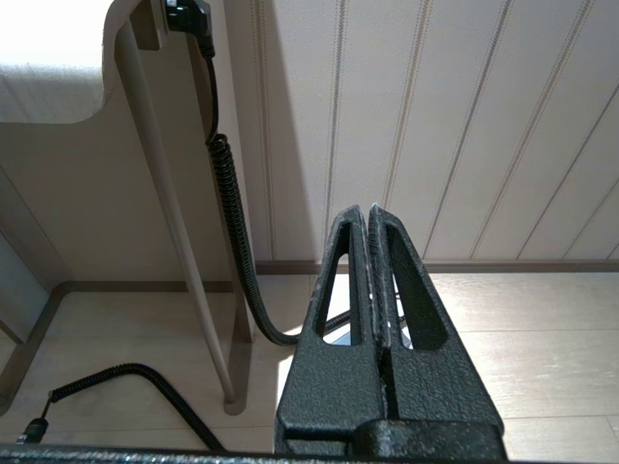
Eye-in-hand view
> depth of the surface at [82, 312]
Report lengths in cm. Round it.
approximately 103 centimeters
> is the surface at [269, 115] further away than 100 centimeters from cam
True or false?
false
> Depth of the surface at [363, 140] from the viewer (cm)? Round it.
approximately 78 centimeters
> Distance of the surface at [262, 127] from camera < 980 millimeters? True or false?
true
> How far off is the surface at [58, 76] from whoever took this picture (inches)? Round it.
approximately 11 inches
